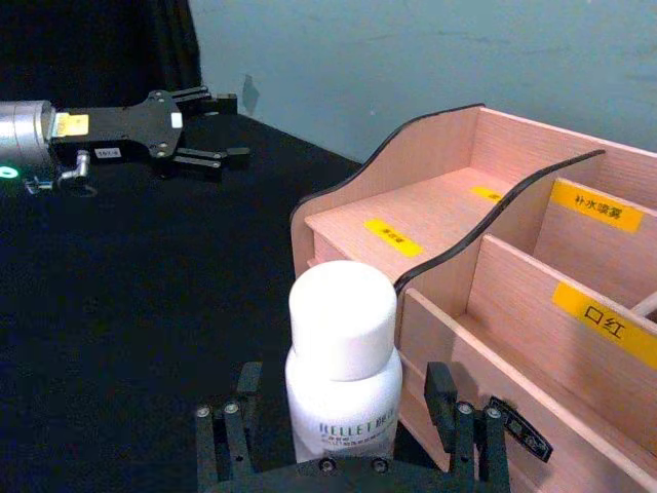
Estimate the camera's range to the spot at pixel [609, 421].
19.7 cm or so.
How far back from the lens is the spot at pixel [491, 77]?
39.9 cm.
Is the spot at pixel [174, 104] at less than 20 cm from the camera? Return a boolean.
False
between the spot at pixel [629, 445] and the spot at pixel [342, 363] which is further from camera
The spot at pixel [629, 445].
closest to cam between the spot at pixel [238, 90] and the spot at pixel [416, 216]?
The spot at pixel [416, 216] sits closer.
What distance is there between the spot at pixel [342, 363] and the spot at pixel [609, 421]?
Roughly 15.8 cm in a straight line.
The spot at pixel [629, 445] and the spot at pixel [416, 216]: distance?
Around 17.6 cm.
